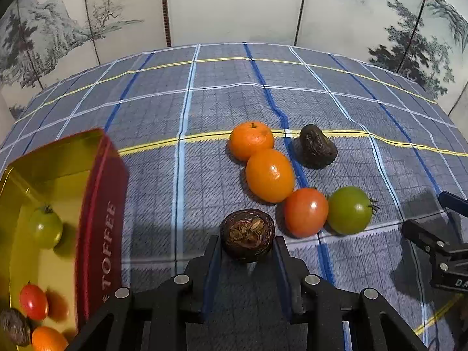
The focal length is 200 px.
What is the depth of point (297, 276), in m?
0.080
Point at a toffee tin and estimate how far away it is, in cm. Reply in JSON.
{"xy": [104, 217], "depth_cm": 10.6}
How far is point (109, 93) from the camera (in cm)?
23.9
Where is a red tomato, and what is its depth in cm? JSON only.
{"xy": [306, 212], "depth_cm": 11.8}
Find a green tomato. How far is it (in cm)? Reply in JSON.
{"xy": [349, 210], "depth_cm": 11.8}
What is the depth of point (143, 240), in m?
0.129
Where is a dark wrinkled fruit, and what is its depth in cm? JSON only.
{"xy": [247, 234], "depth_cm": 11.3}
